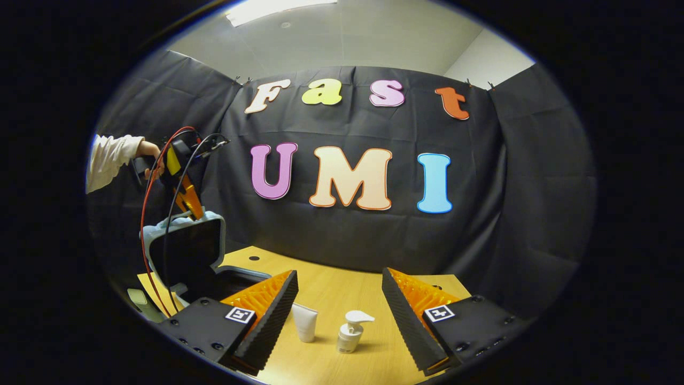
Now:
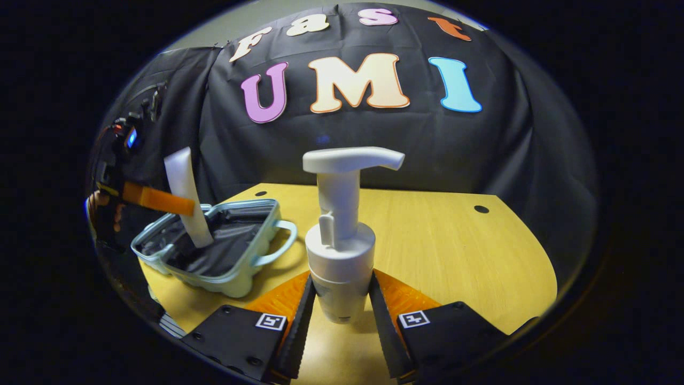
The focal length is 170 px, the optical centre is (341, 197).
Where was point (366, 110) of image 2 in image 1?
[354, 210]
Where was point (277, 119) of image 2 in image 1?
[278, 199]
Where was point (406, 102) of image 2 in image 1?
[388, 205]
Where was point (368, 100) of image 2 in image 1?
[358, 201]
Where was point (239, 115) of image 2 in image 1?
[244, 181]
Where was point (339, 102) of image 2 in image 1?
[333, 200]
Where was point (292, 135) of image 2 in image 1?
[289, 217]
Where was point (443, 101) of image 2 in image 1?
[419, 204]
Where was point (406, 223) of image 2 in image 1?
[371, 303]
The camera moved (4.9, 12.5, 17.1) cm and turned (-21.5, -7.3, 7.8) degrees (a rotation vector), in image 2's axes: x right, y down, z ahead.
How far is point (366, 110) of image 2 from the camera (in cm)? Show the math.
In image 1: (354, 210)
Lens distortion: too large to triangulate
Depth ≈ 53.5 cm
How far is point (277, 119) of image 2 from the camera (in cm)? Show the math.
In image 1: (278, 199)
Lens distortion: too large to triangulate
Depth ≈ 62.8 cm
